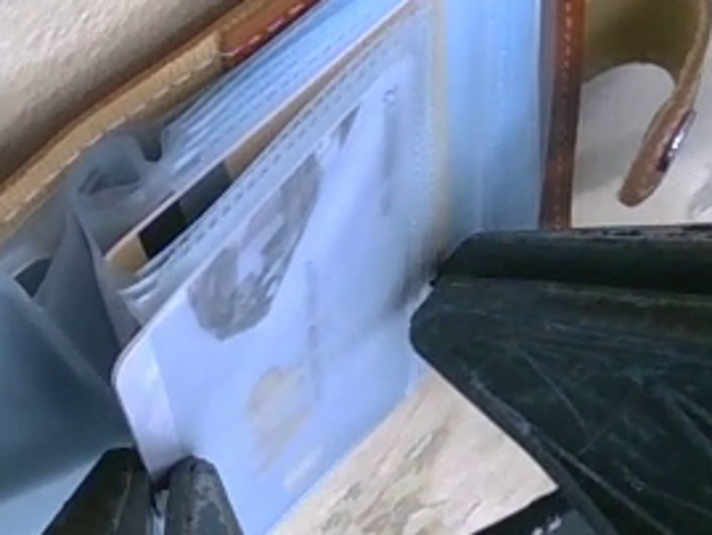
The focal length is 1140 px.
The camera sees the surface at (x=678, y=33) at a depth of 19.0cm.
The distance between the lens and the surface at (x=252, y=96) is 12.8cm.
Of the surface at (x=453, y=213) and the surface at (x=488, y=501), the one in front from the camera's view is the surface at (x=453, y=213).
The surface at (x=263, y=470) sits 17.4cm from the camera.
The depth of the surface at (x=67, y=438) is 14.6cm.
